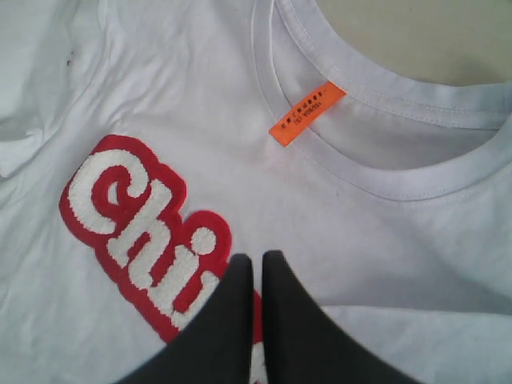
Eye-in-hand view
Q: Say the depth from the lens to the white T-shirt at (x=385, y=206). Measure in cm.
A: 22.1 centimeters
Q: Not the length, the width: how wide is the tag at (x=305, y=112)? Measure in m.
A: 0.015 meters
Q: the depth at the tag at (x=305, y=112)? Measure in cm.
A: 23.6 centimeters
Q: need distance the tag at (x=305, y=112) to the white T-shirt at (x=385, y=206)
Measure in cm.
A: 7.1 centimeters
